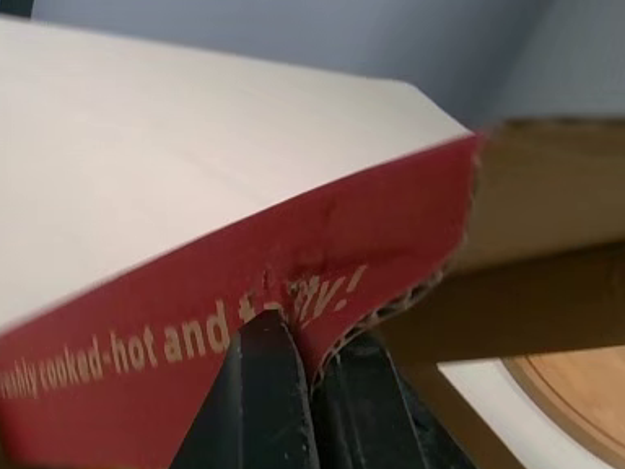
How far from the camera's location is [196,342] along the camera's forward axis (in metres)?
0.119

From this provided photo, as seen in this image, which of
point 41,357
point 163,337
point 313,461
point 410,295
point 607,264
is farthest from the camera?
point 607,264

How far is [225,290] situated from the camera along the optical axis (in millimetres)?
111

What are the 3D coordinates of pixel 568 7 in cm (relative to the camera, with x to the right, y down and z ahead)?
(36.2, -32.3, 97.4)

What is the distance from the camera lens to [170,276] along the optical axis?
0.123m

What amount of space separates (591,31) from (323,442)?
3.304 ft

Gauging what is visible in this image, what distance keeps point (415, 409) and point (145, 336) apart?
0.076 m

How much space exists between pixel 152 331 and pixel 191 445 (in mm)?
67

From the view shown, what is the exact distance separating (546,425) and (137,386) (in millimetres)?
354

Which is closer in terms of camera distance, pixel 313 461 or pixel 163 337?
pixel 313 461

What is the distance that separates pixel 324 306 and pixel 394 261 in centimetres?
1.1

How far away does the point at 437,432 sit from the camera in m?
0.068

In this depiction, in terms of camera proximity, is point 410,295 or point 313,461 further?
point 410,295

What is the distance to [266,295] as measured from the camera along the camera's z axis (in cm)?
10.2

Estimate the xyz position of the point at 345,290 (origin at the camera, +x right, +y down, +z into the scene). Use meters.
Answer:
(0.004, 0.008, 0.086)

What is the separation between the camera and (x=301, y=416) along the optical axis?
66 mm

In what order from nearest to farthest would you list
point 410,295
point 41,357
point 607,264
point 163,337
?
point 410,295
point 163,337
point 41,357
point 607,264

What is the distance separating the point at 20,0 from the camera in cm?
74.9

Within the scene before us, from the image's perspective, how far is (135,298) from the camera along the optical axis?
0.131 meters

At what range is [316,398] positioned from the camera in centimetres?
7.3

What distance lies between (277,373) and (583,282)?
20.3 centimetres

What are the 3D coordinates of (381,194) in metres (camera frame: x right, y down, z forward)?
(0.009, -0.005, 0.089)

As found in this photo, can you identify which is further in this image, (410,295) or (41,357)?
(41,357)
